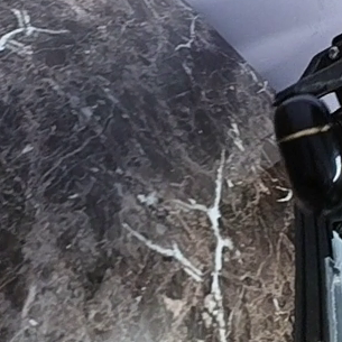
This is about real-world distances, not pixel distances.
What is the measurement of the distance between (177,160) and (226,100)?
0.605ft

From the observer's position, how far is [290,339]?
0.29 meters

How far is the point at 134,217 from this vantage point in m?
0.26

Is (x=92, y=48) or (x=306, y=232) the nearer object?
(x=92, y=48)

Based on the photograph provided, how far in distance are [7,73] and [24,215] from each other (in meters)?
0.11

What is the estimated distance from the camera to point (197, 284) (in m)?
0.26

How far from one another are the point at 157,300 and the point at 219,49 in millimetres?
451

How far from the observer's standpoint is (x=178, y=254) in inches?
10.43

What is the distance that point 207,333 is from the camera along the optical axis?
23.9 centimetres

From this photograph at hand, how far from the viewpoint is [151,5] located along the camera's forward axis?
498mm

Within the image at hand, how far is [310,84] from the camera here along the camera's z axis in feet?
0.46

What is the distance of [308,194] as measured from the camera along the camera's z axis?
12.5 centimetres

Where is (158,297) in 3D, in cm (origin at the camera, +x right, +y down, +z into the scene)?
(-0.8, 7.8, 22.9)

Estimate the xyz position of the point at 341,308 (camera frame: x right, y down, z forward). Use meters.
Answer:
(0.184, 0.152, 0.375)

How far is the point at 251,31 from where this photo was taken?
685mm

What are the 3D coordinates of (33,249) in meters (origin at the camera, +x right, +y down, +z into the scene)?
(-0.073, 0.041, 0.191)

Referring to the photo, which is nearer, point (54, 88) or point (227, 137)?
point (54, 88)

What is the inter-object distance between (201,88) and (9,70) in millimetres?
249

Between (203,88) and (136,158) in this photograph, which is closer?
(136,158)

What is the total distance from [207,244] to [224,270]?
0.02m

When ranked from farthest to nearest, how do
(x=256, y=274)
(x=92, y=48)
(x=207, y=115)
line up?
(x=207, y=115)
(x=92, y=48)
(x=256, y=274)

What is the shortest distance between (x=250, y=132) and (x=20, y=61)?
30.3 centimetres

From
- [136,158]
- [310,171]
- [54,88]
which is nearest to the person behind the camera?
[310,171]
